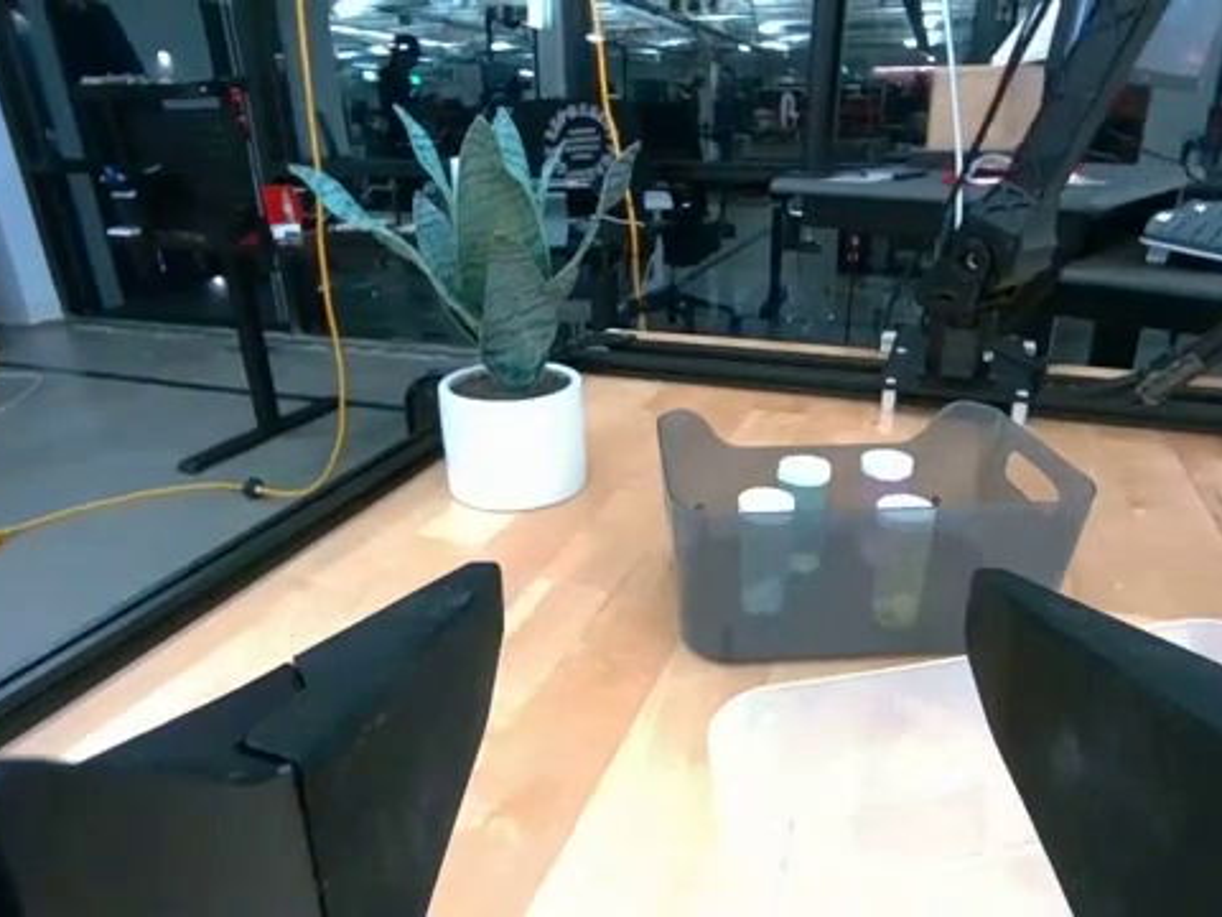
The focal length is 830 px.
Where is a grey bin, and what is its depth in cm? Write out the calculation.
Position in the image: (869, 607)
Opposite edges: (673, 537), (1082, 526)
Apparent size = √((1082 - 673)² + (537 - 526)²) = 409 px
Actual size ≈ 18.7 cm
Distance = focal length · actual size / apparent size = 830 · 18.7 / 409 = 37.9 cm
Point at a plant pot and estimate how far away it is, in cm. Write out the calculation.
Position in the image: (512, 441)
Opposite edges: (445, 440), (585, 436)
Apparent size = √((585 - 445)² + (440 - 436)²) = 140 px
Actual size ≈ 9.4 cm
Distance = focal length · actual size / apparent size = 830 · 9.4 / 140 = 55.7 cm
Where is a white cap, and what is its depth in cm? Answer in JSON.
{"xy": [800, 469], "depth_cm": 43.8}
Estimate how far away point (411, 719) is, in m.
0.08
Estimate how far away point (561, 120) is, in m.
2.99
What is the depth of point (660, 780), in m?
0.32
